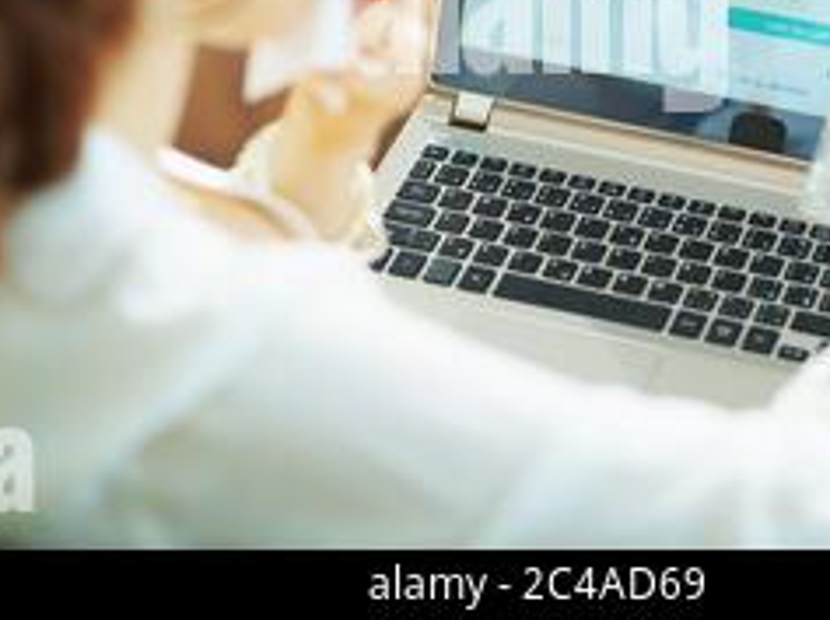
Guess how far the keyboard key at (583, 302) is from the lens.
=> 1.59 m
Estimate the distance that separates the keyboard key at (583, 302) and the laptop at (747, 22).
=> 0.15 m
